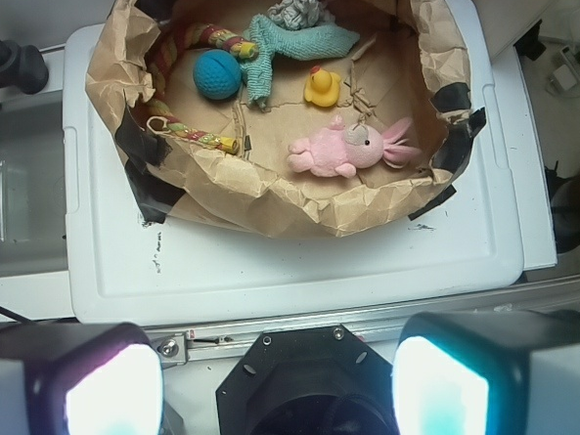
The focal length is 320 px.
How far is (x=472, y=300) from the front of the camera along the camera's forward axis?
0.292 m

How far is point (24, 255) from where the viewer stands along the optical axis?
0.276 metres

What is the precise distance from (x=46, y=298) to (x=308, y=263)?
245 millimetres

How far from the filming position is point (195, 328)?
27.3cm

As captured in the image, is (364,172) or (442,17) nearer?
(442,17)

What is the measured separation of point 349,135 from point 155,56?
17.9cm

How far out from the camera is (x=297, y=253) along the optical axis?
287 millimetres

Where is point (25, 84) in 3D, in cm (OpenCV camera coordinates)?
(-25.8, -13.2, 28.3)

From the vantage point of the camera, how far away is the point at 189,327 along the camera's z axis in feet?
0.904

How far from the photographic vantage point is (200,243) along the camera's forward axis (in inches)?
11.14

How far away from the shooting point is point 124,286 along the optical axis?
0.274 meters

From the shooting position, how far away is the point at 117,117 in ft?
0.605

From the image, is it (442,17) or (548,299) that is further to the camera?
(548,299)

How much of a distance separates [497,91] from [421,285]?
208 millimetres

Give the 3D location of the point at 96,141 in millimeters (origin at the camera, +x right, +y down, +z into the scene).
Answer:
(-182, -73, 289)

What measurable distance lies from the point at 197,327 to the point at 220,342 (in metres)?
0.024

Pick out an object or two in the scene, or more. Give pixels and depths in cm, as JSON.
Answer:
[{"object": "white desk", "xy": [291, 272], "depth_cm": 28.5}]
